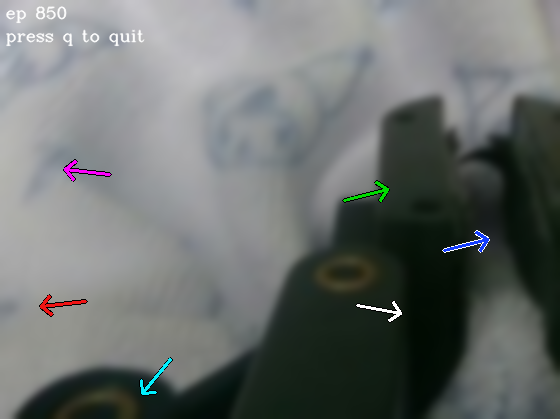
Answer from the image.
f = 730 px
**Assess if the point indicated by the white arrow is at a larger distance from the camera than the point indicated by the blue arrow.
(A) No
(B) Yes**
A

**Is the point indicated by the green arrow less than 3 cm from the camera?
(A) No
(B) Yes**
A

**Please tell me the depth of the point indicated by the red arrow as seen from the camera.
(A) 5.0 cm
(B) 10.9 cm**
B

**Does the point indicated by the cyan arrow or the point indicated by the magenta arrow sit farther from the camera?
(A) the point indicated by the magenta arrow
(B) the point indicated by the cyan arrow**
A

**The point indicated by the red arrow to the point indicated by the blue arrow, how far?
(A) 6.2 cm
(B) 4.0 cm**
A

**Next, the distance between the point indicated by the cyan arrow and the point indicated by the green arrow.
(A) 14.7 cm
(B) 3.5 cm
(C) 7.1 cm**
B

